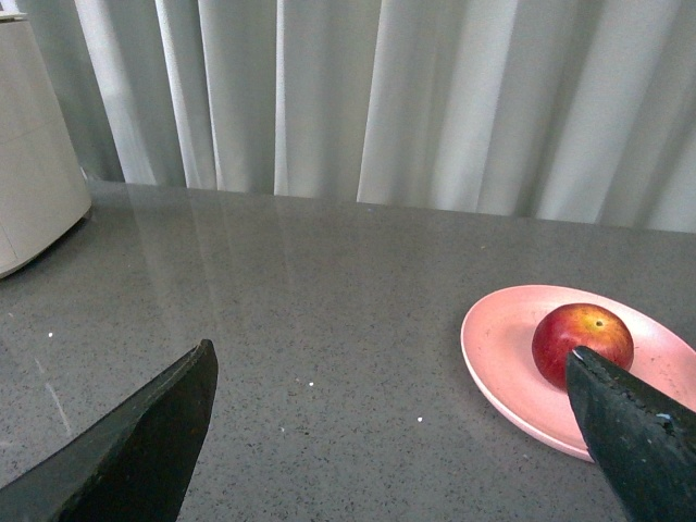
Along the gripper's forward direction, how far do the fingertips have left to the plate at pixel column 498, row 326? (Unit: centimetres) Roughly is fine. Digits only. 29
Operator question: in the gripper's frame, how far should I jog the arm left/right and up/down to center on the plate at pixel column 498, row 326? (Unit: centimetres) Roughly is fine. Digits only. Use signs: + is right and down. [+15, +22]
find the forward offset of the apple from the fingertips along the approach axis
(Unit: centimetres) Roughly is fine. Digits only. 22
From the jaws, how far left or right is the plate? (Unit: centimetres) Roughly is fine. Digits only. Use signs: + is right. +15
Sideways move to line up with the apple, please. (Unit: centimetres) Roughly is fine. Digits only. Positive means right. +19
